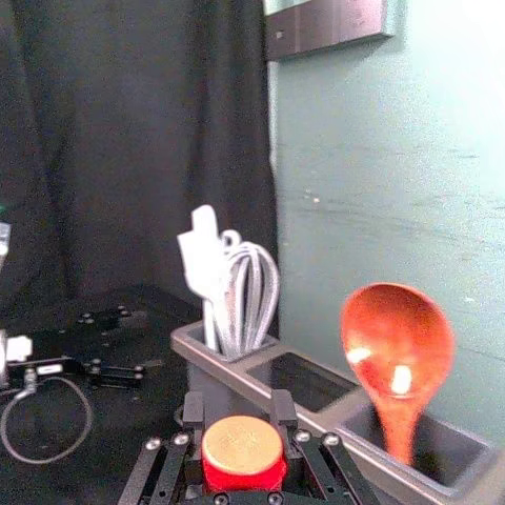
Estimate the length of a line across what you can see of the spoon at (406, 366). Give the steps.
True size ~ 5.6 cm
Endpoints: (363, 386), (454, 346)
Size in pixels = sqrt((454 - 363)**2 + (386 - 346)**2) = 99 px
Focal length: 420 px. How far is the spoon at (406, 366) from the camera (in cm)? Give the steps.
Depth = focal length * true size / size in pixels = 420 * 5.6 / 99 = 23.8 cm
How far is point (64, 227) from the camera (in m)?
0.837
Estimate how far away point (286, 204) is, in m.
0.959
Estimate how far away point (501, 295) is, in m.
0.656
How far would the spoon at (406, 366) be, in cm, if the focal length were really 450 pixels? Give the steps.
Depth = focal length * true size / size in pixels = 450 * 5.6 / 99 = 25.5 cm
